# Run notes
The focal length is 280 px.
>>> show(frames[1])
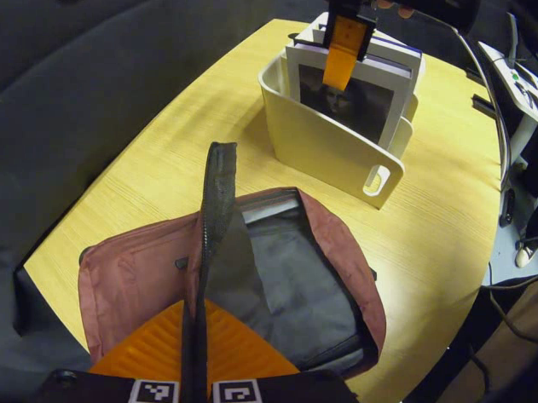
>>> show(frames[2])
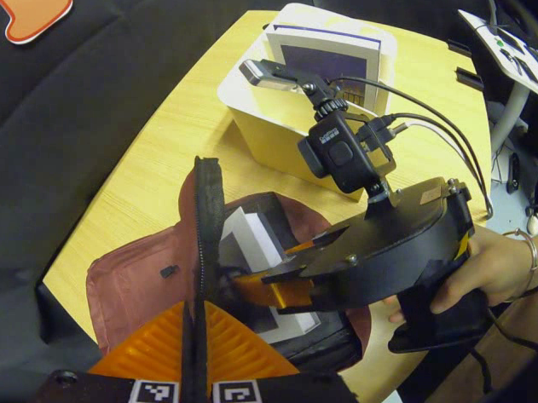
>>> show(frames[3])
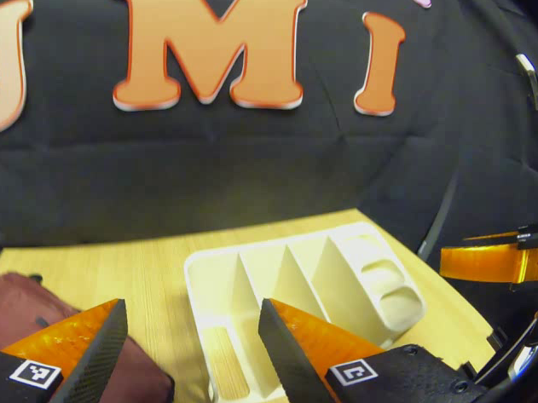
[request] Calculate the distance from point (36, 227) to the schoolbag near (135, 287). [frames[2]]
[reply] 10.6 in.
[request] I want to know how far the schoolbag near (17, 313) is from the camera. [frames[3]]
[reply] 10.4 in.
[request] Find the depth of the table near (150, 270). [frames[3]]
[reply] 22.1 in.
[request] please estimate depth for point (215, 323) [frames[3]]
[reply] 17.1 in.
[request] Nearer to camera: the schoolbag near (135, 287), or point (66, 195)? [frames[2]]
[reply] The schoolbag near (135, 287).
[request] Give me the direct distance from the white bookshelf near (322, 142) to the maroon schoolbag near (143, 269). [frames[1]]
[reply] 12.3 in.
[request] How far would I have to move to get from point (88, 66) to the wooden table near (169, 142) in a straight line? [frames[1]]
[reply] 10.2 in.
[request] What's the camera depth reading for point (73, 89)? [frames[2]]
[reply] 12.9 in.
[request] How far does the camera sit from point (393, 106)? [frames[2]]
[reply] 21.2 in.
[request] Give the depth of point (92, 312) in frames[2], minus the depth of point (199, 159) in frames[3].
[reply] -8.4 in.
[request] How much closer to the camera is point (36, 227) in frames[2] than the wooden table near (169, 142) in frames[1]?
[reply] 6.0 in.
